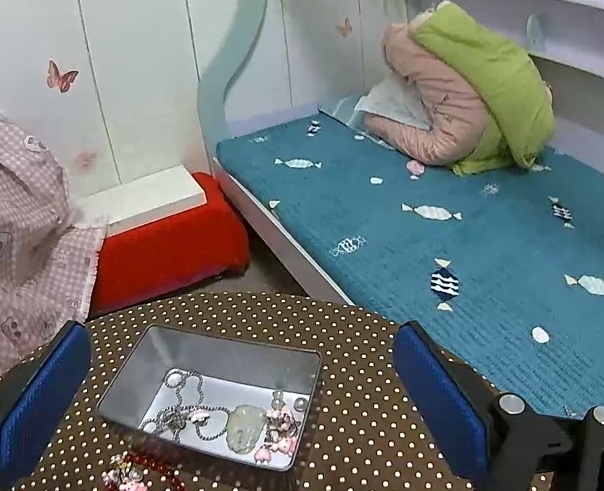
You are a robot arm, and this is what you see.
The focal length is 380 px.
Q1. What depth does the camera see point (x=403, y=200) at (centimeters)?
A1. 108.2

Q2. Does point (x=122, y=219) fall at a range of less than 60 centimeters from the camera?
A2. no

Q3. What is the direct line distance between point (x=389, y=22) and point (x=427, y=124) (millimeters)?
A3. 789

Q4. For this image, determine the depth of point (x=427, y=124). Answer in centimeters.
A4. 121.2

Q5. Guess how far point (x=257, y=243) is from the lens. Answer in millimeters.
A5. 1606

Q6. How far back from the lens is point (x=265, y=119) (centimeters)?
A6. 157.2

